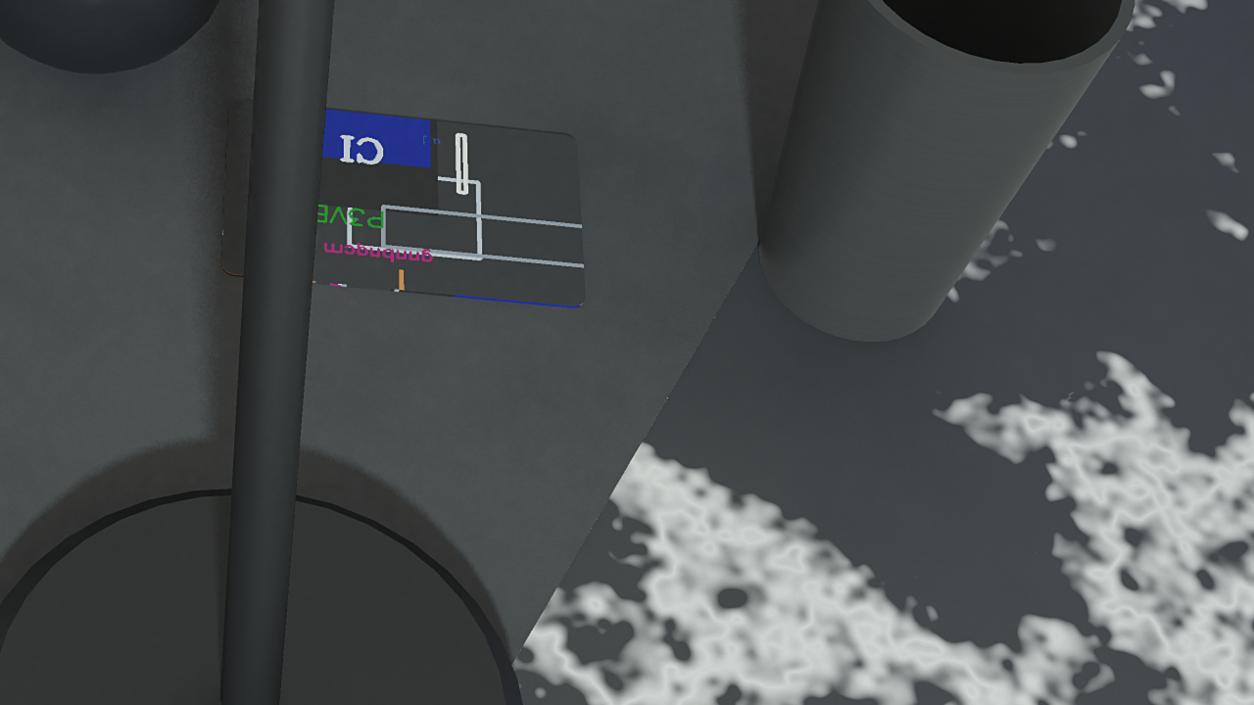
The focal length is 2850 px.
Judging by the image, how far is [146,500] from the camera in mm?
600

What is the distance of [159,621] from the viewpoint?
0.577 metres

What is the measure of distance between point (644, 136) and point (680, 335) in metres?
0.062

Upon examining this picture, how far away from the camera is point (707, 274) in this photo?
689mm

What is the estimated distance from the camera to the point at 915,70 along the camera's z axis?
0.604 metres

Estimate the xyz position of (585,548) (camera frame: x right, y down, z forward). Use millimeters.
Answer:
(-9, 44, 633)

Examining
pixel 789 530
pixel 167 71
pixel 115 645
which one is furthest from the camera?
pixel 167 71

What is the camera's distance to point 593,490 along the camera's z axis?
0.643 metres

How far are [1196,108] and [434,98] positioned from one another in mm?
208

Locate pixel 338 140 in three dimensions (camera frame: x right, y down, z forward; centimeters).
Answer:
(-7.0, -5.1, 68.8)

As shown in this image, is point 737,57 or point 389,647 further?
point 737,57

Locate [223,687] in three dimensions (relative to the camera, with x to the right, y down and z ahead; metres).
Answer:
(-0.080, 0.066, 0.564)

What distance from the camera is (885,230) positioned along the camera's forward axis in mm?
649

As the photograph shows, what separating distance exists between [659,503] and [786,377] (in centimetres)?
5.1

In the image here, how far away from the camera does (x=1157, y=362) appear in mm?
704

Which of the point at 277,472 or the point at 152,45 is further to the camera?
the point at 152,45

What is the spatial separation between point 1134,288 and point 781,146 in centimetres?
9.6

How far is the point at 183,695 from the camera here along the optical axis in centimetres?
56.8

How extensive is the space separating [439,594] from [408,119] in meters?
0.149

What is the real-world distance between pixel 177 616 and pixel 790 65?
0.244m

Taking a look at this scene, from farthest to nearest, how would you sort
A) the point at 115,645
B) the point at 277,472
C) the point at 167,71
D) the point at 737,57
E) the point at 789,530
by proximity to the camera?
the point at 737,57
the point at 167,71
the point at 789,530
the point at 115,645
the point at 277,472

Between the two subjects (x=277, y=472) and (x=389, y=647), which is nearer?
(x=277, y=472)

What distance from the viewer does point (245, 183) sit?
67.4 cm
